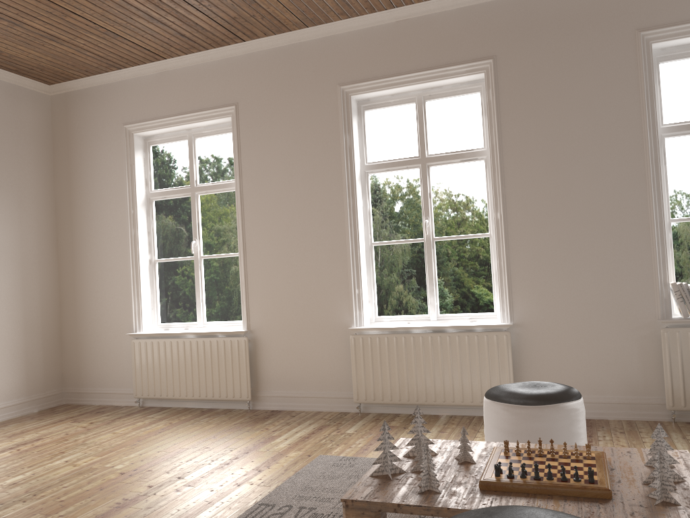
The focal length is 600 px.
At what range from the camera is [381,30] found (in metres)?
4.67

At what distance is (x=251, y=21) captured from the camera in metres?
4.64

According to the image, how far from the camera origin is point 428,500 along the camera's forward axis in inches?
79.7

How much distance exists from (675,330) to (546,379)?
2.92ft

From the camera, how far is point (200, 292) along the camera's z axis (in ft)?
17.9

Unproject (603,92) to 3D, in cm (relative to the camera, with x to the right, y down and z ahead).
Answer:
(177, -114, 410)

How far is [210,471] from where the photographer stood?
3.43 meters

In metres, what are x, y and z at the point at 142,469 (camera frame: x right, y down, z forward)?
(-1.21, 1.25, 3.56)

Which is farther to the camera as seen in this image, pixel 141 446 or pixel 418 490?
pixel 141 446

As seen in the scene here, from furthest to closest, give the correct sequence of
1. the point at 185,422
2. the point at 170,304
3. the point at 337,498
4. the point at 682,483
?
the point at 170,304, the point at 185,422, the point at 337,498, the point at 682,483

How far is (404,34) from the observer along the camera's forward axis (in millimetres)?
4608

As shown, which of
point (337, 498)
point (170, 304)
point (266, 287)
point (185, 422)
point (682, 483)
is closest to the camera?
point (682, 483)

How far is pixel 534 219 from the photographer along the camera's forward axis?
426cm

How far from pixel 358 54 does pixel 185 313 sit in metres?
2.79

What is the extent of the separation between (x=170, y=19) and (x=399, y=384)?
10.7ft

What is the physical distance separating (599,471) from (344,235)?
2.96 m

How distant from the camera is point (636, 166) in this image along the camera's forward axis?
4024 millimetres

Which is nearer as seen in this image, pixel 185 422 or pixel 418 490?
pixel 418 490

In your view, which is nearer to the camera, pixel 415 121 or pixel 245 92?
pixel 415 121

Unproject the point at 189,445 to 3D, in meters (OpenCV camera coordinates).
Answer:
(-1.05, 1.25, 4.02)

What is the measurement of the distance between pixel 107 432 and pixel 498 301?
3.13 metres

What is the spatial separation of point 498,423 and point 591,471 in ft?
3.46

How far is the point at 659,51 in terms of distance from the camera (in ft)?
13.6
